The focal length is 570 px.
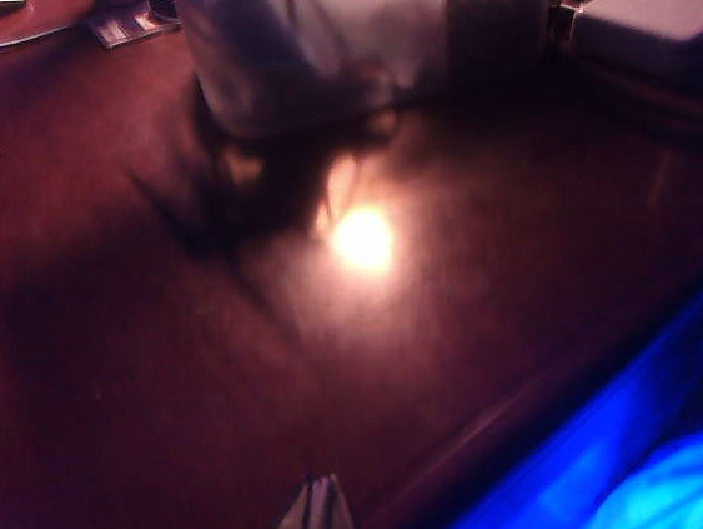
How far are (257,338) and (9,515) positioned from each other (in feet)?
0.318

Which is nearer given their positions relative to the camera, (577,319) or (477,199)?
(577,319)

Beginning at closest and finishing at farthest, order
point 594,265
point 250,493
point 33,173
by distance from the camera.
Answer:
point 250,493, point 594,265, point 33,173

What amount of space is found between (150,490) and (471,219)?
171 millimetres

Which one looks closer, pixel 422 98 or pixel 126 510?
pixel 126 510

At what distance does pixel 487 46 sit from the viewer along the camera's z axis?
339 millimetres

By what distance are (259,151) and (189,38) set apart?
6.8 centimetres

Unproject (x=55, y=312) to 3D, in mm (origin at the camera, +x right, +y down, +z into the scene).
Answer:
(-126, 20, 249)

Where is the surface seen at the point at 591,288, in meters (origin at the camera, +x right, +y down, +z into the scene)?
(0.096, 0.010, 0.225)

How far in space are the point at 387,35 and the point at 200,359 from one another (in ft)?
0.674

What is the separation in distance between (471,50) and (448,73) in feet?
0.059

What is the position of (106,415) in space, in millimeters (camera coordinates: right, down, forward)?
(-87, 54, 208)

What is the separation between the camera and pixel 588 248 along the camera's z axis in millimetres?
241

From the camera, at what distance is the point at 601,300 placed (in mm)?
220

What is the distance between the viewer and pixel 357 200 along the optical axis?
282 millimetres

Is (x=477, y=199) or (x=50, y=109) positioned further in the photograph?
(x=50, y=109)

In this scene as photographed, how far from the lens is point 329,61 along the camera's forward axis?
0.316 metres

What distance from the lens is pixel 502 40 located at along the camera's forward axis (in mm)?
339

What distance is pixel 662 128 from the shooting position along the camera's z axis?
296mm

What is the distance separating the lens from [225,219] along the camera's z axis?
0.283m

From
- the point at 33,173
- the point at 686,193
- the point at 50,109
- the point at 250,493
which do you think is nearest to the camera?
the point at 250,493

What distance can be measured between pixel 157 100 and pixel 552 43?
264 mm

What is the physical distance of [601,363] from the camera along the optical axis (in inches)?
8.05
